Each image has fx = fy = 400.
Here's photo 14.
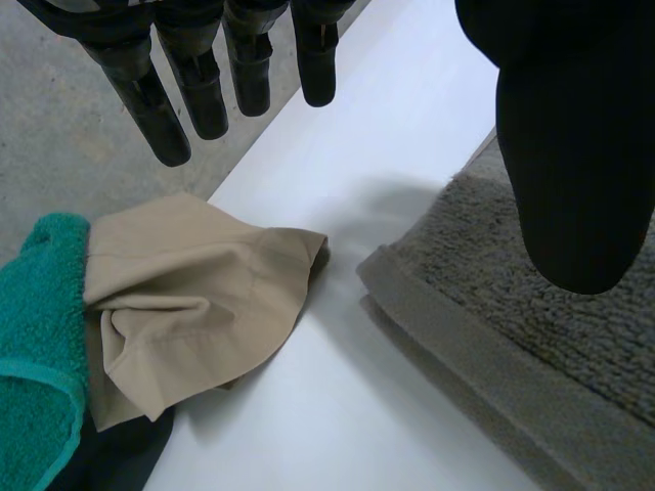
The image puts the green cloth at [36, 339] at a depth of 7.9 in.
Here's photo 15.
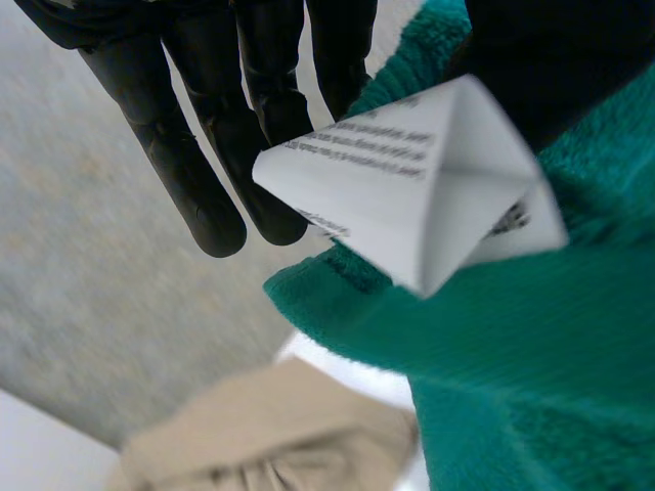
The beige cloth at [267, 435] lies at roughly 13.5 in from the camera.
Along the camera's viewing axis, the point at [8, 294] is 21.9 in out.
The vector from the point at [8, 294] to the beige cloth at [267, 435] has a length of 18.0 in.
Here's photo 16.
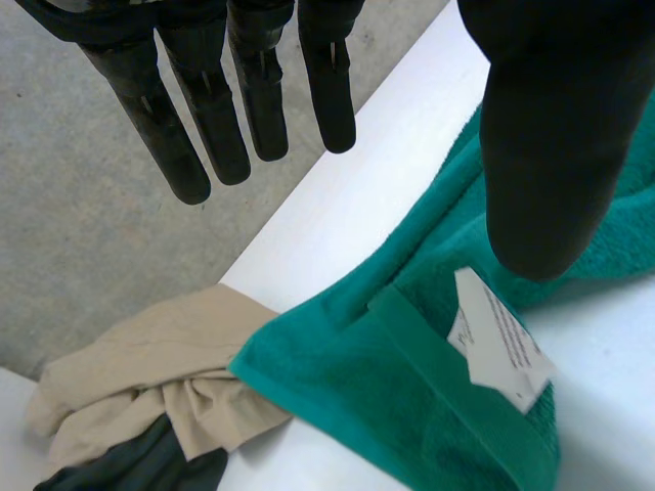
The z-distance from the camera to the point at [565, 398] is 8.0 in.
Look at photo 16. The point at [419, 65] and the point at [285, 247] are 14.8 in apart.
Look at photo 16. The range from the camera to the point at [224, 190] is 26.3 in.
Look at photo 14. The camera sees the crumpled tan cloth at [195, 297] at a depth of 8.6 in.
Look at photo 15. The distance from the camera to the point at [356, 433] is 12.9 in.
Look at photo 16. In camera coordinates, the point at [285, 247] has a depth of 22.6 in.
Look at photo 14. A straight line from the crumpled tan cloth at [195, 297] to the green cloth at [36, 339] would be 3.1 in long.
